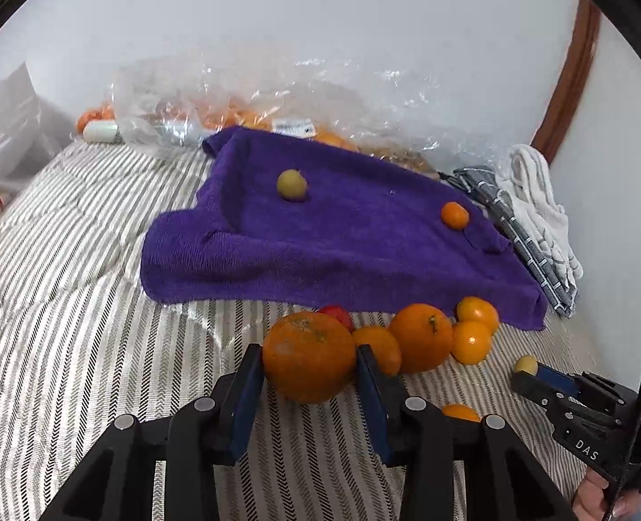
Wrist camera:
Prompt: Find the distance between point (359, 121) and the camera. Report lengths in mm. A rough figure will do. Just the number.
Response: 381

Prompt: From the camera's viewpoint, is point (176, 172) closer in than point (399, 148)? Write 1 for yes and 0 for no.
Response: 1

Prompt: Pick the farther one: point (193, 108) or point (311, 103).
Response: point (311, 103)

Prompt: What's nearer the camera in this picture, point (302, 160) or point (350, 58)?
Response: point (302, 160)

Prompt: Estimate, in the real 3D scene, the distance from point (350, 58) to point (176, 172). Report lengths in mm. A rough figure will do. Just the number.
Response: 333

